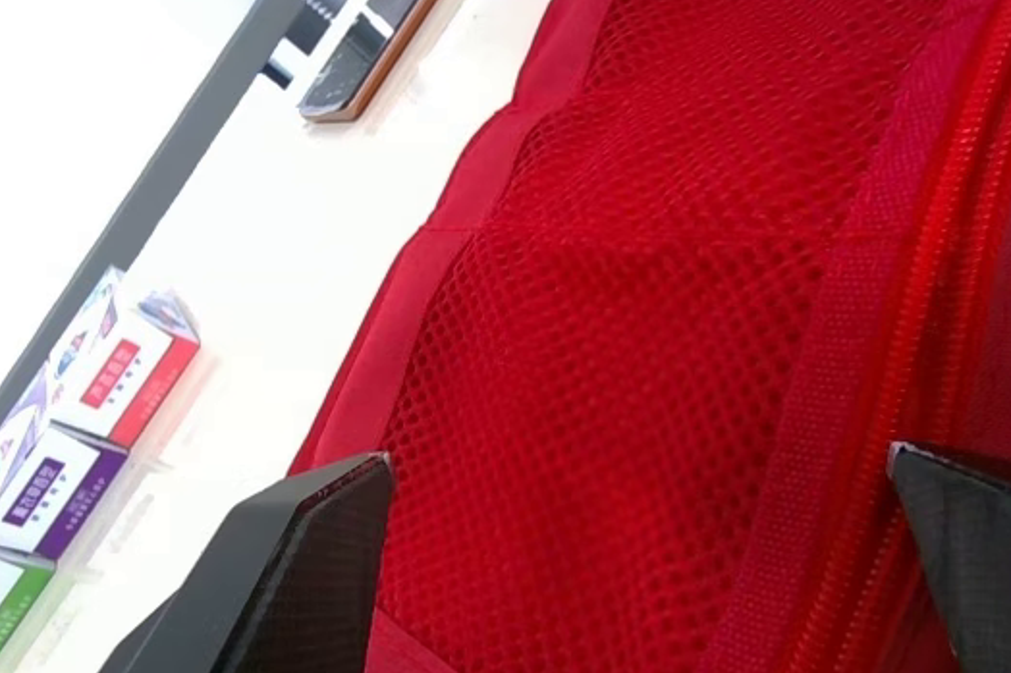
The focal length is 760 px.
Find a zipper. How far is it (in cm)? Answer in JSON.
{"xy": [867, 583], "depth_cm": 9.3}
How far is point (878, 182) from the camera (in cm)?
11.0
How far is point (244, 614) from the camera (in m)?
0.061
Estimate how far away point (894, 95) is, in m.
0.116
